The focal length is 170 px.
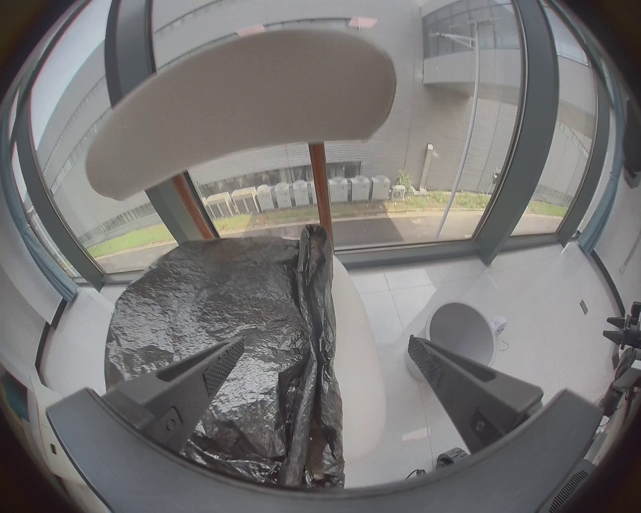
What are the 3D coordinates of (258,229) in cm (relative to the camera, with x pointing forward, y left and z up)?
(72.6, 27.0, 11.8)

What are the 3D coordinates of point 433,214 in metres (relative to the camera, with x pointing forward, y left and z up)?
(0.708, -0.525, 0.195)

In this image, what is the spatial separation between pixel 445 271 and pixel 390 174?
56.6cm

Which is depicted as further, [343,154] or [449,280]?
[449,280]

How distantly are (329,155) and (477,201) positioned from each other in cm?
76.5

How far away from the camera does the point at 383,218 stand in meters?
0.714

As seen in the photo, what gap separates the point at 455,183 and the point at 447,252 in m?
0.354

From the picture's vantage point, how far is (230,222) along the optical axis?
2.270ft

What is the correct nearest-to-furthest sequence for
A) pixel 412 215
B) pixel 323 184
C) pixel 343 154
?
pixel 323 184, pixel 343 154, pixel 412 215

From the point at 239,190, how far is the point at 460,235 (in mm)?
1125

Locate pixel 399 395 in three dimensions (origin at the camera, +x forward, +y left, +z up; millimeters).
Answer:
(445, -261, -457)

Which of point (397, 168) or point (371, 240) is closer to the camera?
point (397, 168)

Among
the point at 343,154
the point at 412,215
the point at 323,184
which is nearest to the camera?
the point at 323,184

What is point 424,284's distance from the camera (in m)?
0.732

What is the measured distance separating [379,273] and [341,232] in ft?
0.886

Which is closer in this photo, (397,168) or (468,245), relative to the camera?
(397,168)

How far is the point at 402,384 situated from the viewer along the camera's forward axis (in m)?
0.470

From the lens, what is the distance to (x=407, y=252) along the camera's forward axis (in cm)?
80.3

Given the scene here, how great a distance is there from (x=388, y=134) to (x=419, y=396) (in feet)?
2.901

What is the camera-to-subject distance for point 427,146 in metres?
0.507

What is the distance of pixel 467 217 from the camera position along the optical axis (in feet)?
2.385

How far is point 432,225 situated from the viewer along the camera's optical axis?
0.751 meters

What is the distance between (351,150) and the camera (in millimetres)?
524
